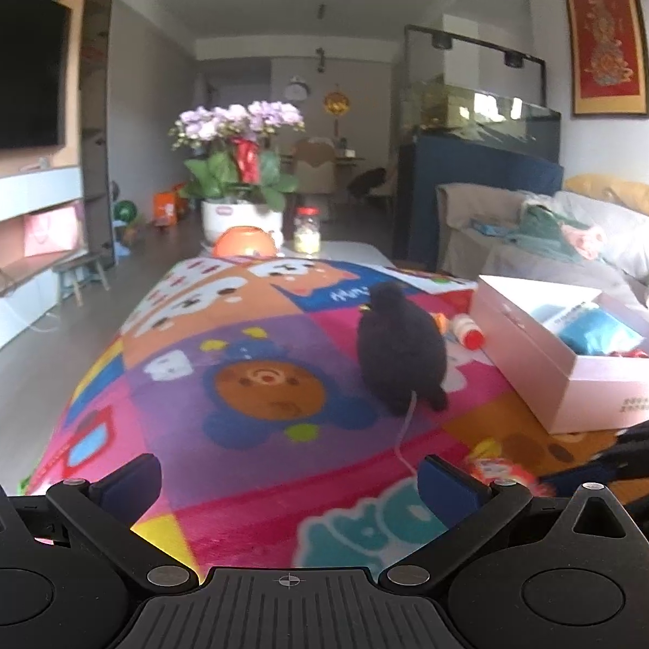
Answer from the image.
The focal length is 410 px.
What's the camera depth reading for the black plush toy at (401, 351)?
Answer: 26.9 centimetres
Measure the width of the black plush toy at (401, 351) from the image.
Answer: 6.4 centimetres
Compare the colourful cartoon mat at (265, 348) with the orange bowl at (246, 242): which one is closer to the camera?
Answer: the colourful cartoon mat
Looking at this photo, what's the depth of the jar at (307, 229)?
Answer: 122.2 centimetres
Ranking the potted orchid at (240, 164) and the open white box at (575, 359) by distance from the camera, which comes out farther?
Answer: the potted orchid
